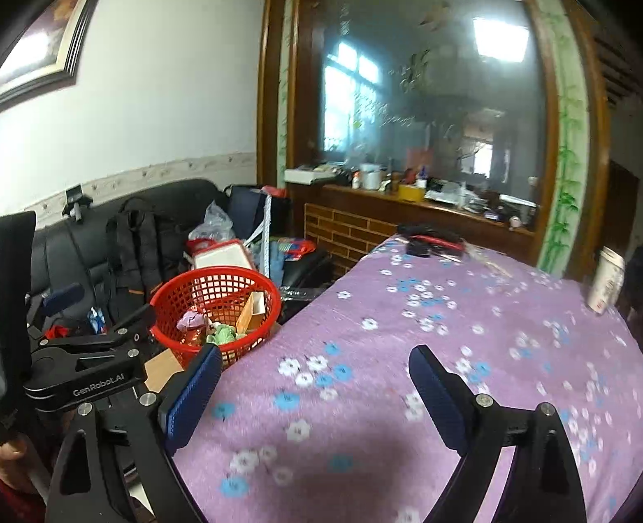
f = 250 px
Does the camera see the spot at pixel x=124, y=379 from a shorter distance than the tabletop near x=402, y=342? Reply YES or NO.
YES

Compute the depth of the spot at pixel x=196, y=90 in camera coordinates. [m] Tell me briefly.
The distance between the lens and the spot at pixel x=196, y=90 is 1.128 metres.

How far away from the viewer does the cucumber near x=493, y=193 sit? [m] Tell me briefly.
This image doesn't seem to have a cucumber in it.

